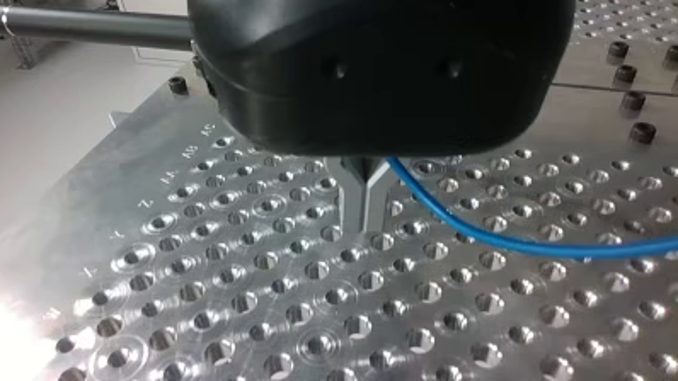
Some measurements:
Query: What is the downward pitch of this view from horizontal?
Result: 40°
